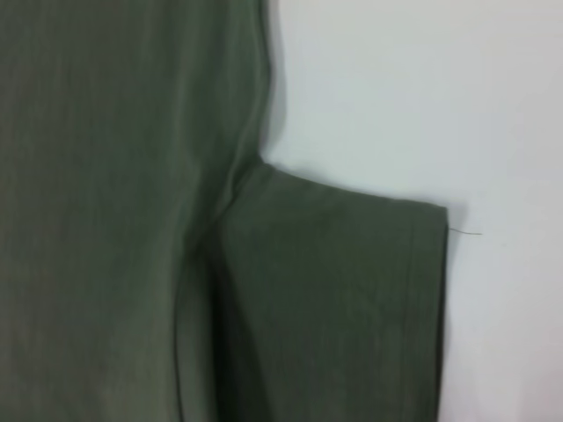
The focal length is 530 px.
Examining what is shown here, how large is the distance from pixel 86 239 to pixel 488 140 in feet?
0.674

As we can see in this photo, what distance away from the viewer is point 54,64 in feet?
1.070

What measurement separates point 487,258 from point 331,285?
6.5cm

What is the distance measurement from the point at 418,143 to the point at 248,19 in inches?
4.55

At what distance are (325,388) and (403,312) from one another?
45 millimetres

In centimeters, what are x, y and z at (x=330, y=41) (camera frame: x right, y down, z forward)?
(2.2, -8.6, 26.7)

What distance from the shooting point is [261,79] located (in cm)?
26.9

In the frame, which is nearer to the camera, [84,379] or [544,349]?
[544,349]

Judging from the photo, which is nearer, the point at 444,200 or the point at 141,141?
the point at 444,200

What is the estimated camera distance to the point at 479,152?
229mm

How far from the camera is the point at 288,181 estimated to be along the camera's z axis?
0.821 ft

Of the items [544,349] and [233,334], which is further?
[233,334]

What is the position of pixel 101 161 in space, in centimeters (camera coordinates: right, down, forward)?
(-10.2, -2.9, 29.5)

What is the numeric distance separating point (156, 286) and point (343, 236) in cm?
9.2

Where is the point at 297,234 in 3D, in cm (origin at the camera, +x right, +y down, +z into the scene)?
(0.5, 1.0, 24.4)

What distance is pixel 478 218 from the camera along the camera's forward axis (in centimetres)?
22.2

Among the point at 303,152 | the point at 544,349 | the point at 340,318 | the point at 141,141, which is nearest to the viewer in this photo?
the point at 544,349

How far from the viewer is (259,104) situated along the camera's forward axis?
265mm

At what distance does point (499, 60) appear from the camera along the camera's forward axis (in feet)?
0.774

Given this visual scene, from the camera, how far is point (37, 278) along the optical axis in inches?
11.40

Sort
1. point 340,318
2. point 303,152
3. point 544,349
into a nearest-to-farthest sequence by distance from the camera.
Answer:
point 544,349 → point 340,318 → point 303,152

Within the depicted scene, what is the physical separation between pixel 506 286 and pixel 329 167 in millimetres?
92

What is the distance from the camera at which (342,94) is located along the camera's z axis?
0.258 metres
